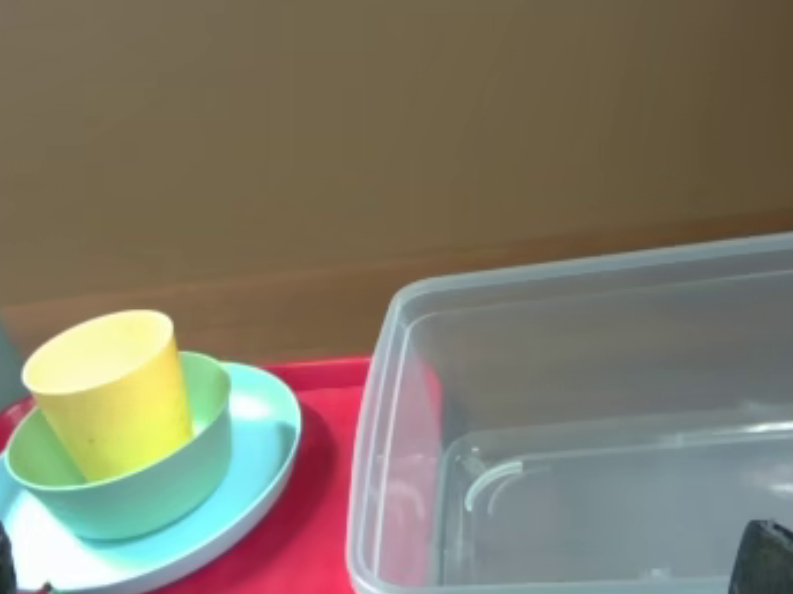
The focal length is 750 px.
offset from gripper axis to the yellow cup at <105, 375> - 5.0 inches to the left, then 4.6 inches down.
